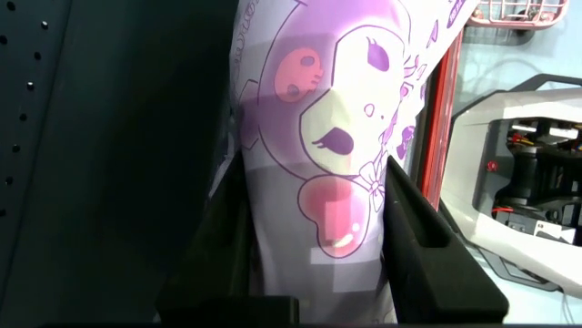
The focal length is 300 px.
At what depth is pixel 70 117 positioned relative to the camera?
0.792 ft

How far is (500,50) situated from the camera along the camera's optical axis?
978 mm

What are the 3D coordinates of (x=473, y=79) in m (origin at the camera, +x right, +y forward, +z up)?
(0.609, 0.989, 0.298)

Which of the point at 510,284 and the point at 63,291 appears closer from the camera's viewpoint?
the point at 63,291

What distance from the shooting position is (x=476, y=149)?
841 millimetres

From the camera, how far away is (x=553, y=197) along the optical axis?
772 mm

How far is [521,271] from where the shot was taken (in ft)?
2.798

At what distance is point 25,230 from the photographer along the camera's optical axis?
0.240m

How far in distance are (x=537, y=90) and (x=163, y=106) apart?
3.209ft

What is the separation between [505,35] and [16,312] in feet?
4.257

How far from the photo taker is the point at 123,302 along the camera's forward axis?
0.747 feet

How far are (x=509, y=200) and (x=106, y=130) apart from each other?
935mm

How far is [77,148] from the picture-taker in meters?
0.241

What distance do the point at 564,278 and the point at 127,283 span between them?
100.2 cm

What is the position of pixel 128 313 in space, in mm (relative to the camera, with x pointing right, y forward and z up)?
(-122, 227, -109)

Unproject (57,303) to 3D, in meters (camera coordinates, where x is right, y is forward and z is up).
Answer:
(-0.181, 0.235, -0.105)

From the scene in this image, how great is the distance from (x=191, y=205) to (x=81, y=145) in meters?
0.102

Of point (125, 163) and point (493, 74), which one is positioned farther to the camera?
point (493, 74)

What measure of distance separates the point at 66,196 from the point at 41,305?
87 mm

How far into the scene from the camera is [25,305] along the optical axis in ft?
0.782
